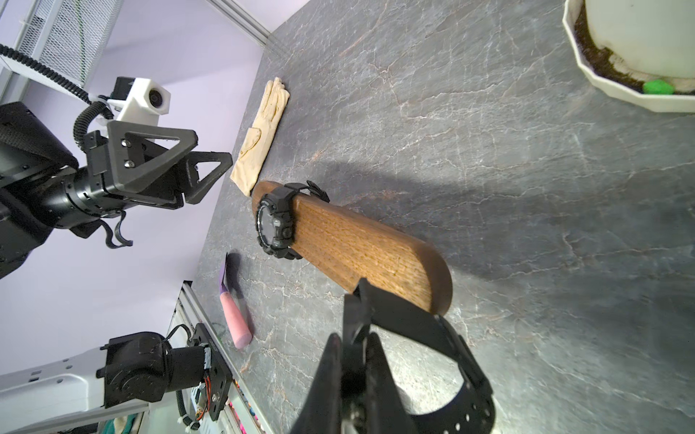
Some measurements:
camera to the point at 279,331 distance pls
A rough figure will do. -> 342 mm, roughly.
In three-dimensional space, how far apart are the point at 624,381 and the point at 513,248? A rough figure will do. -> Around 81 mm, point to point.
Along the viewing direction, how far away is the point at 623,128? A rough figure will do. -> About 153 mm.
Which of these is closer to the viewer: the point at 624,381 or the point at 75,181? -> Should be the point at 624,381.
